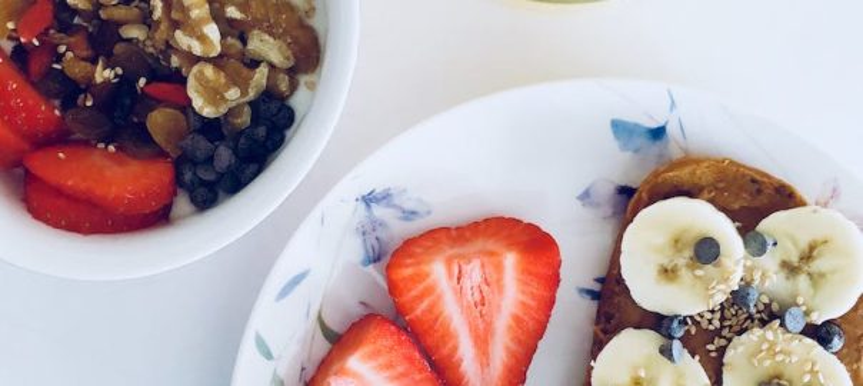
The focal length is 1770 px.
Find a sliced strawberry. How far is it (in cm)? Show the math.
Pixel: (105, 177)
Edges: (25, 159), (175, 192)
Apparent span = sqrt((175 - 25)**2 + (192 - 159)**2) = 154 px
True span ~ 3.5 cm
Distance from the camera = focal length * true span / apparent span = 1770 * 3.5 / 154 = 40.2 cm
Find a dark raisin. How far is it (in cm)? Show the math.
Pixel: (137, 142)
Edges: (116, 130), (163, 155)
Apparent span = sqrt((163 - 116)**2 + (155 - 130)**2) = 53 px
True span ~ 1.2 cm
Distance from the camera = focal length * true span / apparent span = 1770 * 1.2 / 53 = 40.1 cm
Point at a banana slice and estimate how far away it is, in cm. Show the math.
Pixel: (676, 260)
Edges: (620, 262), (745, 252)
Apparent span = sqrt((745 - 620)**2 + (262 - 252)**2) = 125 px
True span ~ 3.1 cm
Distance from the camera = focal length * true span / apparent span = 1770 * 3.1 / 125 = 43.9 cm
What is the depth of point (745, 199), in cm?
43.9
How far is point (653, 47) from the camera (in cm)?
45.0
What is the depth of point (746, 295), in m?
0.434
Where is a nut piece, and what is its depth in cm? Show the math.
Pixel: (225, 86)
Edges: (189, 93), (266, 76)
Apparent span = sqrt((266 - 189)**2 + (93 - 76)**2) = 79 px
True span ~ 1.8 cm
Distance from the camera = focal length * true span / apparent span = 1770 * 1.8 / 79 = 40.3 cm
